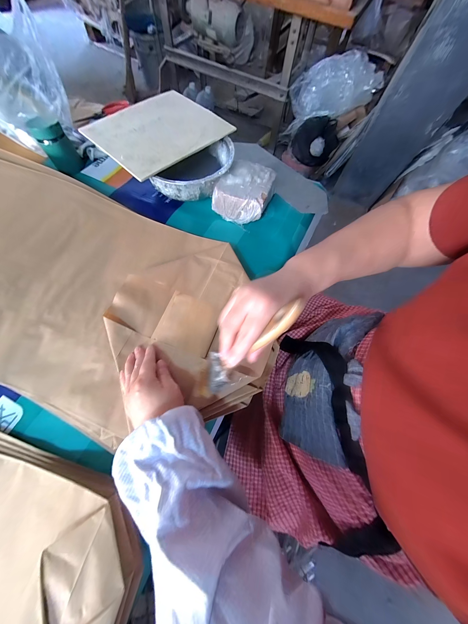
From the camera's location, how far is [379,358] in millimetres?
218

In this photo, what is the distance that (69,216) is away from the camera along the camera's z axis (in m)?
0.399

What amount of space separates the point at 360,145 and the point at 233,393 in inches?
55.76

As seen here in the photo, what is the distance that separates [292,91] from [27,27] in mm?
1597

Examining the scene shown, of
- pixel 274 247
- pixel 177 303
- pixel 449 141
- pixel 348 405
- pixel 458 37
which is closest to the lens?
pixel 348 405

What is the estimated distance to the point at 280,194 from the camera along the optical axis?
0.524 metres

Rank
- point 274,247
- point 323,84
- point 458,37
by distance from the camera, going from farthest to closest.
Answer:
point 323,84, point 458,37, point 274,247

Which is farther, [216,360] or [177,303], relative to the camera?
[177,303]

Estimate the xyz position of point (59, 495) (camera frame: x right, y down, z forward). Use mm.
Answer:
(-214, 224, 251)

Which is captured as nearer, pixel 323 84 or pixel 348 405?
pixel 348 405

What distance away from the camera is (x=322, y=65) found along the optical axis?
50.73 inches

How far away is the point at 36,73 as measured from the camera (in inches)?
19.96

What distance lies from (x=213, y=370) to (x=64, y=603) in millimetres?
252

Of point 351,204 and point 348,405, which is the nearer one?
point 348,405

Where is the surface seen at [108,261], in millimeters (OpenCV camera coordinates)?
(-235, -94, 383)

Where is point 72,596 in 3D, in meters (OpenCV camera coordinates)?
(-0.155, 0.272, 0.196)

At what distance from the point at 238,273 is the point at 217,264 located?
0.042 metres

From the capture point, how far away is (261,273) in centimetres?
43.0

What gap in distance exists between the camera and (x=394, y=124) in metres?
0.969

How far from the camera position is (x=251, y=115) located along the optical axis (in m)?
1.691

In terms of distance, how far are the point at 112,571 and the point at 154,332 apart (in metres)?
0.260

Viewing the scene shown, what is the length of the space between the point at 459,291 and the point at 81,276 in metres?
0.504

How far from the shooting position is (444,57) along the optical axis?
2.486ft
